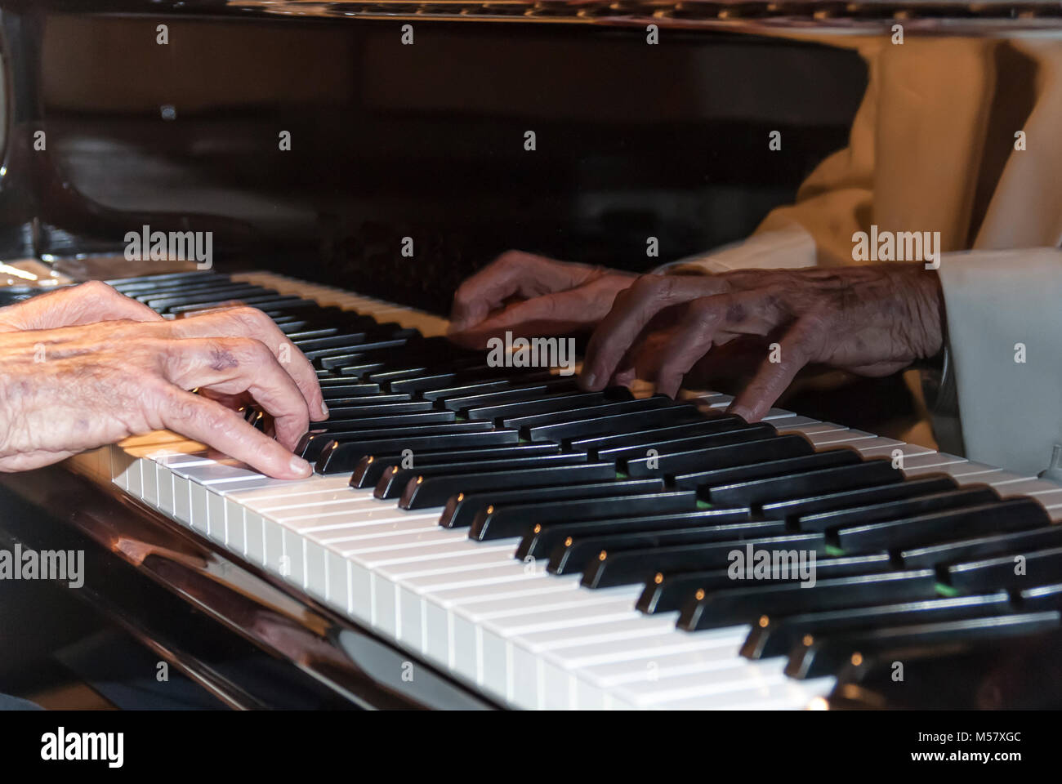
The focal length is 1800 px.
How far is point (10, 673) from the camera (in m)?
0.862
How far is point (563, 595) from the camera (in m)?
0.621
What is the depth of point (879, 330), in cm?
79.1
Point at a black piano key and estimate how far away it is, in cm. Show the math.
Pixel: (864, 618)
Edges: (746, 639), (1009, 599)
Apparent size = √((1009 - 746)² + (639 - 599)²) = 266 px
Actual size ≈ 8.7 cm
Depth = focal length · actual size / apparent size = 1800 · 8.7 / 266 = 58.9 cm
